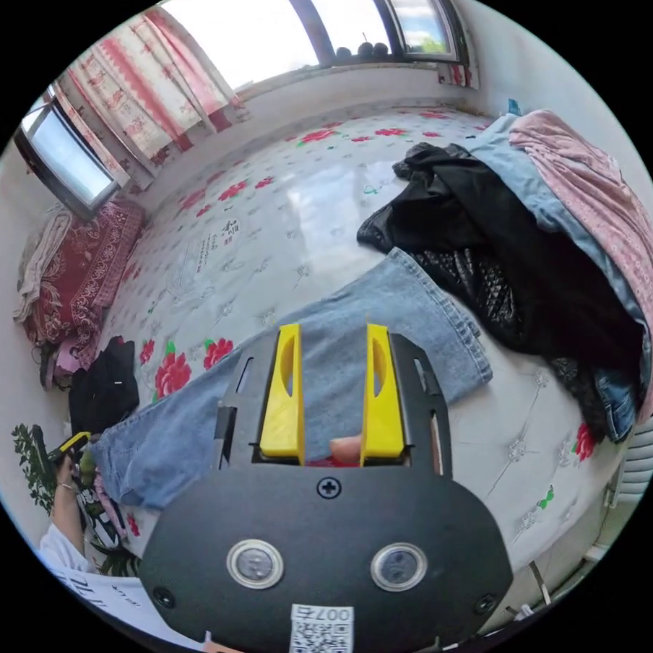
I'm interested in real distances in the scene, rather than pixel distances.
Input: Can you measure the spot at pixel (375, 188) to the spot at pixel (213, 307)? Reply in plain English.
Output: The estimated distance from the spot at pixel (213, 307) to the spot at pixel (375, 188) is 22.0 in.
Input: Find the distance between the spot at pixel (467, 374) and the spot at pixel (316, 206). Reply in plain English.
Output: The 3D distance between the spot at pixel (467, 374) and the spot at pixel (316, 206) comes to 21.8 in.
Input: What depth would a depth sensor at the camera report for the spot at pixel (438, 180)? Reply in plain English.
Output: The photo places the spot at pixel (438, 180) at a depth of 15.0 in.
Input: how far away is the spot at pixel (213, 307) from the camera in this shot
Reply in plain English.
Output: The depth of the spot at pixel (213, 307) is 18.8 in.
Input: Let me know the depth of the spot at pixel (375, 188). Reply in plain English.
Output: The distance from the camera to the spot at pixel (375, 188) is 19.8 in.
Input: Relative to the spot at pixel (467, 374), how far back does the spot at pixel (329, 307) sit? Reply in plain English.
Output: Along the optical axis, the spot at pixel (329, 307) lies beyond the spot at pixel (467, 374) by 4.3 in.
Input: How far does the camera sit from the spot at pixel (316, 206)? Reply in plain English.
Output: The distance from the camera to the spot at pixel (316, 206) is 20.9 in.
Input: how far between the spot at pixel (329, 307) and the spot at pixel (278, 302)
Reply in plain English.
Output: The direct distance between the spot at pixel (329, 307) and the spot at pixel (278, 302) works out to 4.7 in.
